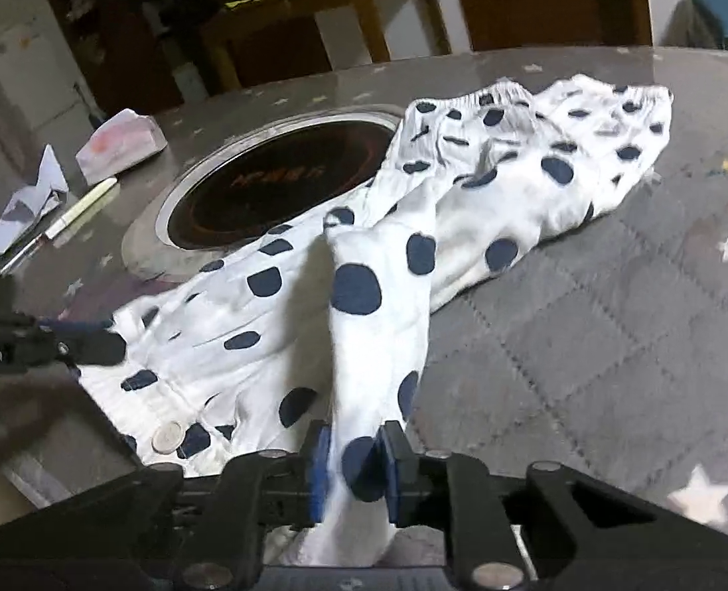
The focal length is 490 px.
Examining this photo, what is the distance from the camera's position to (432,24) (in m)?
2.138

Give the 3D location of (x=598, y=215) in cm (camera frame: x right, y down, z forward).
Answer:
(14.5, -5.0, 27.8)

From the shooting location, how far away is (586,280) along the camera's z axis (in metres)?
0.245

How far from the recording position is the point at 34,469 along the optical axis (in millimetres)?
256

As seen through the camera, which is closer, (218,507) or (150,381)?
(218,507)

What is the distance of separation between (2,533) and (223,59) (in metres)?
2.125

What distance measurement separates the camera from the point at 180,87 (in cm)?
354.8

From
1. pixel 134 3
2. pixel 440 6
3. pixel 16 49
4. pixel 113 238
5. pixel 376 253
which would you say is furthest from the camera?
pixel 134 3

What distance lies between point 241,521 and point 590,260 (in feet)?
0.805

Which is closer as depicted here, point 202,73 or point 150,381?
point 150,381

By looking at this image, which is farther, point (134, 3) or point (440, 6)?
point (134, 3)

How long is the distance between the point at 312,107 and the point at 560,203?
438 mm

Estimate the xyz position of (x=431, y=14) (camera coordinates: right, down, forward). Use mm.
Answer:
(330, -1360, 2098)

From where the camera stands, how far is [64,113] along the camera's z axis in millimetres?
2896

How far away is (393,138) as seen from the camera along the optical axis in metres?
0.420

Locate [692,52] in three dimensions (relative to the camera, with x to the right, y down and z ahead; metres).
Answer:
(0.417, -0.311, 0.466)

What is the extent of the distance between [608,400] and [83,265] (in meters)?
0.486

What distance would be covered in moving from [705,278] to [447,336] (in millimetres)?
146

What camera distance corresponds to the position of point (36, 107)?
269.6 cm

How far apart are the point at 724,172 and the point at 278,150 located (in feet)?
1.440

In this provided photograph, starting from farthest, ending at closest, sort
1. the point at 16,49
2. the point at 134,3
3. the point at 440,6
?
the point at 134,3 > the point at 16,49 > the point at 440,6

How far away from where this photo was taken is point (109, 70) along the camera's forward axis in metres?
3.328

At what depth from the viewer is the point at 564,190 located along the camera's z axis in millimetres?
263
